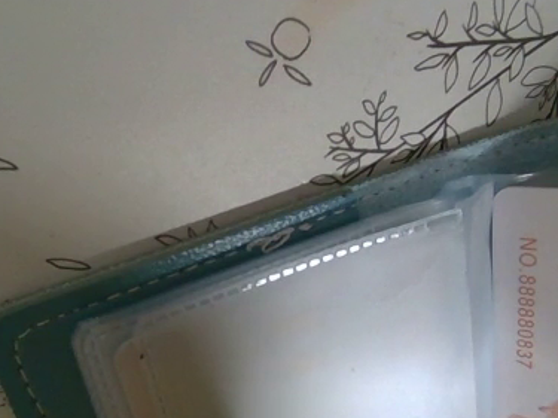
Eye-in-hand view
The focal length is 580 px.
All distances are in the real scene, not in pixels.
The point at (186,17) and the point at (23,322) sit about 2 inches from each other.
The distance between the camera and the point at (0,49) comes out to 3 inches.
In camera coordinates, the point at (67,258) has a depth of 3 inches.
